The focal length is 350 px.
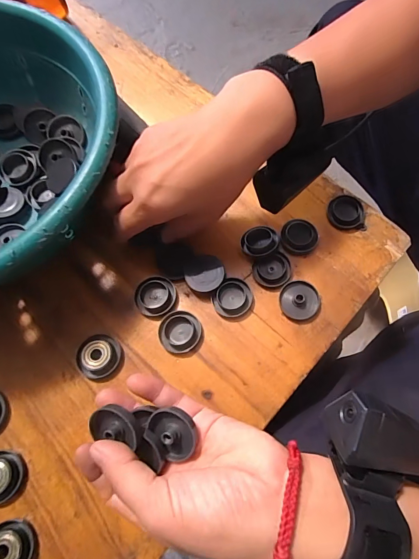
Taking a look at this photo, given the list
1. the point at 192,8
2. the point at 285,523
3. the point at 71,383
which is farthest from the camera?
the point at 192,8

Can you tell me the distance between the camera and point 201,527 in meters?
0.164

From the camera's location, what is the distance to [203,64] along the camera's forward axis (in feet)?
3.590

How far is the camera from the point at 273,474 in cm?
17.7

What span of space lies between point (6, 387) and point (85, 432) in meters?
0.071

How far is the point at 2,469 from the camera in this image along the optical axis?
265 mm

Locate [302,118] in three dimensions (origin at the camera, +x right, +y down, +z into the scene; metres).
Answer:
(0.065, -0.109, 0.232)

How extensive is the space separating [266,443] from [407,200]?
390 mm

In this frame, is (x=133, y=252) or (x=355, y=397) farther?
(x=133, y=252)

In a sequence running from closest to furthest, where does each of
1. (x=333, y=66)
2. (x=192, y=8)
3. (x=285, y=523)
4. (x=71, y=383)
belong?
(x=285, y=523)
(x=333, y=66)
(x=71, y=383)
(x=192, y=8)

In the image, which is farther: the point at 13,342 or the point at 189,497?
the point at 13,342

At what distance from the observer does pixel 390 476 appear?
6.82 inches

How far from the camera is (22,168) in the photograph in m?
0.349

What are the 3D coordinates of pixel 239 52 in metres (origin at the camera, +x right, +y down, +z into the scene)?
(0.105, -0.711, 1.104)

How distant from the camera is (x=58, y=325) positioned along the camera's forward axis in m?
0.305

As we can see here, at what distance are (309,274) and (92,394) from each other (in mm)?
195

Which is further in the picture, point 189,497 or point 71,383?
point 71,383

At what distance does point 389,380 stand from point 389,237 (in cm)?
13.2

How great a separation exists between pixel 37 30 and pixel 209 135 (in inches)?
7.88

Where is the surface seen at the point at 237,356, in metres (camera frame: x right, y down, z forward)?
(0.025, 0.061, 0.275)

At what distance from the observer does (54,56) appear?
32.5 centimetres

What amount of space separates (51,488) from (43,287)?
0.151 m

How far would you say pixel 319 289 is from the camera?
0.285 meters
